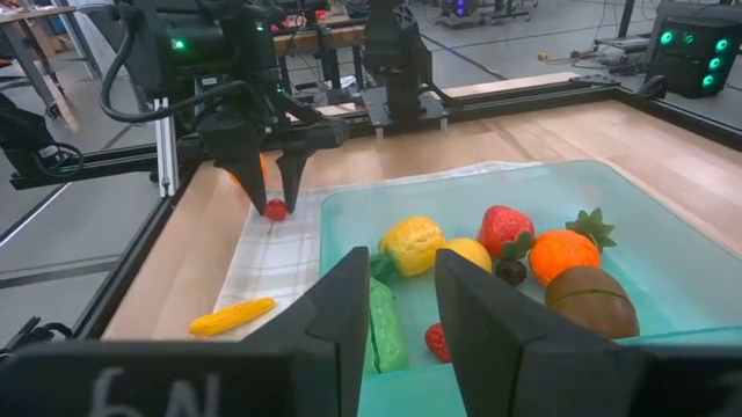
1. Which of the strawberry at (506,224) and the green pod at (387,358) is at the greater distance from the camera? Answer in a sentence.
Between the strawberry at (506,224) and the green pod at (387,358), the object deeper in the scene is the strawberry.
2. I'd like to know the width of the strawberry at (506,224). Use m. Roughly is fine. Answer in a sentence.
The width of the strawberry at (506,224) is 0.04 m.
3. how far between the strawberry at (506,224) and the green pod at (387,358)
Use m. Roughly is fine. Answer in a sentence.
The distance from the strawberry at (506,224) to the green pod at (387,358) is 0.14 m.
